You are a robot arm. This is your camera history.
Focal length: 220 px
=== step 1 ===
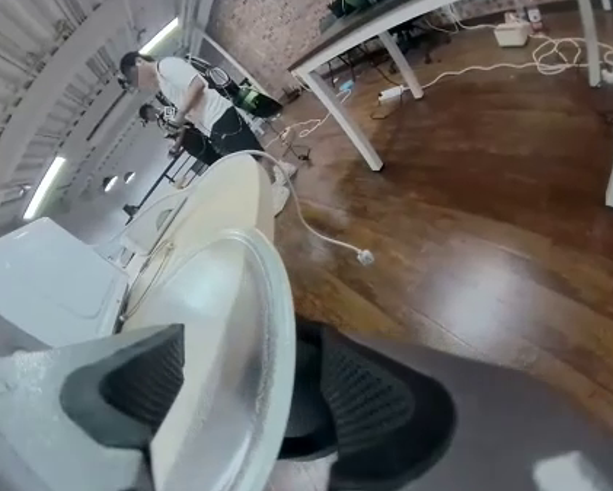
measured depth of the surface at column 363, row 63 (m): 2.22
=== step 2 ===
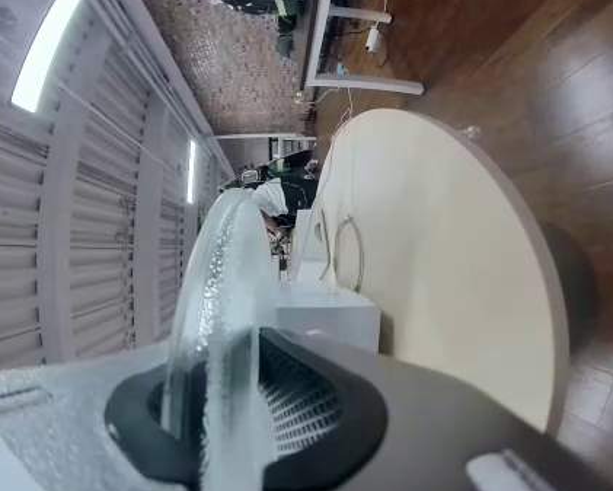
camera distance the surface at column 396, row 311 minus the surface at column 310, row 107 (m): -3.37
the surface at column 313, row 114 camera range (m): 3.85
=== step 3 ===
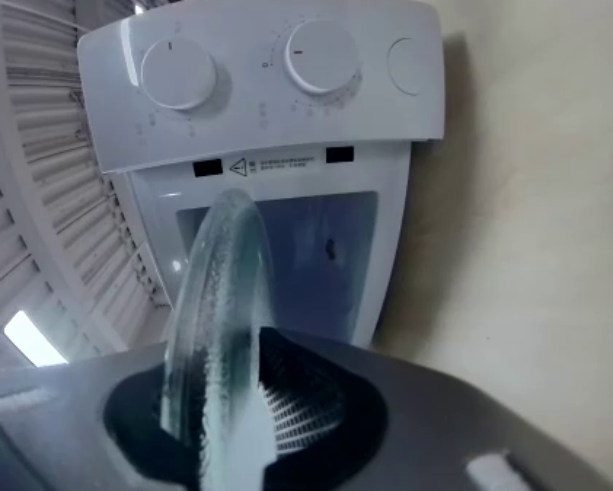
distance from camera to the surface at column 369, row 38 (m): 0.10
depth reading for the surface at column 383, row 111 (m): 0.13
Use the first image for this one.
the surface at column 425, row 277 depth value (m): 0.76
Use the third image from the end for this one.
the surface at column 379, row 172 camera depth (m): 1.17
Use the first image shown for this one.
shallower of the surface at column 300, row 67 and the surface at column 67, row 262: surface at column 67, row 262
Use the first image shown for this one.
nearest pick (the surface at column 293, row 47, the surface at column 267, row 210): surface at column 267, row 210
